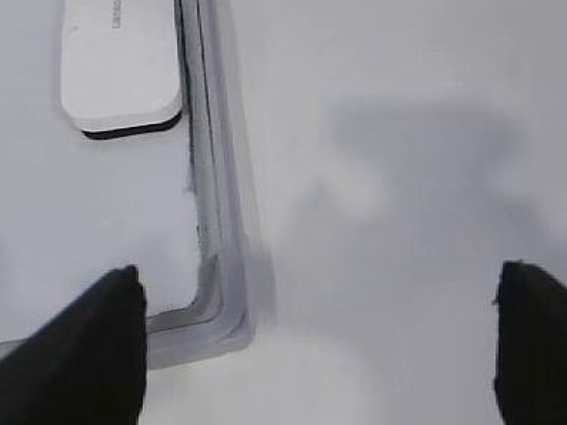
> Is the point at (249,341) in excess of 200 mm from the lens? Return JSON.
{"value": true}
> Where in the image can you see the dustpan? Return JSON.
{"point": null}
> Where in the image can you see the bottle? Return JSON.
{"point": null}
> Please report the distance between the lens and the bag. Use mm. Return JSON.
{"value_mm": null}
